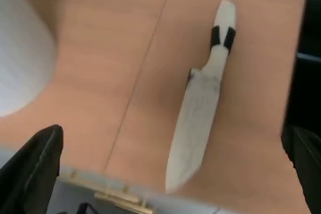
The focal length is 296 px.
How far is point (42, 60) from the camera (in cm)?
38.8
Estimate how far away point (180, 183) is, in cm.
34.3
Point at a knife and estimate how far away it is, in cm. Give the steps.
Pixel: (200, 113)
Opposite edges: (185, 93), (218, 102)
Apparent span = √((218 - 185)² + (102 - 93)²) = 34 px
Real span ≈ 4.3 cm
Depth = focal length · real span / apparent span = 296 · 4.3 / 34 = 37.4 cm
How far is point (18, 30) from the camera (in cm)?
33.1
